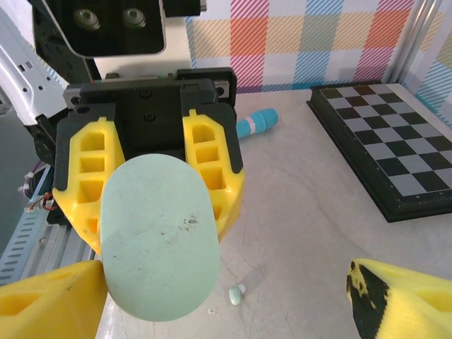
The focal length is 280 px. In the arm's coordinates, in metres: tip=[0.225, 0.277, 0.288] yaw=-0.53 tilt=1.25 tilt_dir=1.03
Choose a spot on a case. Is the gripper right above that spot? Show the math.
Case: pixel (159, 236)
Where the gripper would land: (226, 278)
Offset right in the image ~ -0.023 m
Offset up in the image ~ 0.010 m
Image right, in the arm's axes = (cos(yaw), sin(yaw)) = (cos(-0.53), sin(-0.53)) = (0.863, -0.506)
Image up, in the arm's axes = (-sin(yaw), cos(yaw)) = (0.506, 0.863)
Move = offset right * image right + offset up * image up = -0.023 * (0.863, -0.506) + 0.010 * (0.506, 0.863) = (-0.015, 0.020) m
New position = tip + move = (0.225, 0.277) + (-0.015, 0.020) = (0.210, 0.297) m
Length of the move = sqrt((-0.015)**2 + 0.020**2) = 0.025 m
Lined up (within 0.02 m)? 0.025 >= 0.02, so no
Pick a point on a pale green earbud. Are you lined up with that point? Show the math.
Pale green earbud: pixel (236, 293)
Where the gripper would land: (226, 278)
Offset right in the image ~ 0.022 m
Offset up in the image ~ 0.099 m, after correcting for the viewing angle (in raw pixels, the point is below the landing spot)
Image right, in the arm's axes = (cos(yaw), sin(yaw)) = (cos(-0.53), sin(-0.53)) = (0.863, -0.506)
Image up, in the arm's axes = (-sin(yaw), cos(yaw)) = (0.506, 0.863)
Move = offset right * image right + offset up * image up = 0.022 * (0.863, -0.506) + 0.099 * (0.506, 0.863) = (0.069, 0.074) m
New position = tip + move = (0.225, 0.277) + (0.069, 0.074) = (0.294, 0.351) m
Length of the move = sqrt(0.069**2 + 0.074**2) = 0.101 m
Lined up (within 0.02 m)? 0.101 >= 0.02, so no
